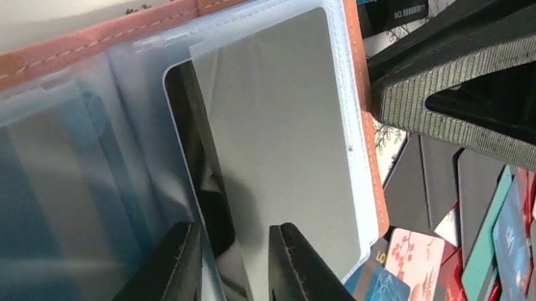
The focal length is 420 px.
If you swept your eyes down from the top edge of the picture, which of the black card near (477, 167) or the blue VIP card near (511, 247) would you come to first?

the black card

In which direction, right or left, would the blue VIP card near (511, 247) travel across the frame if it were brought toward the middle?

left

